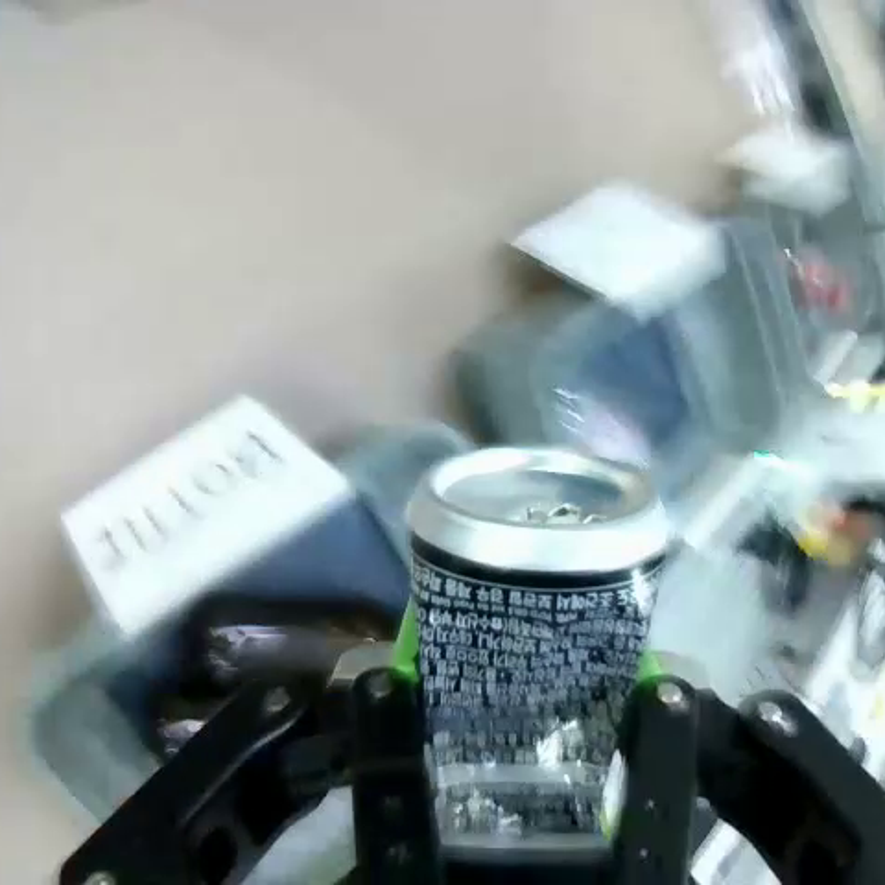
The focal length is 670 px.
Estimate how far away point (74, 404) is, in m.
0.327
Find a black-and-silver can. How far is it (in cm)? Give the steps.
Location: (541, 544)
Edges: (418, 648), (643, 643)
Size in pixels = sqrt((643 - 418)^2 + (648 - 643)^2) = 225 px
Real size ≈ 3.9 cm
Depth = focal length * real size / size in pixels = 670 * 3.9 / 225 = 11.6 cm
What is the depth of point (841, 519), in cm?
105.3
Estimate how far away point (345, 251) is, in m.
0.424
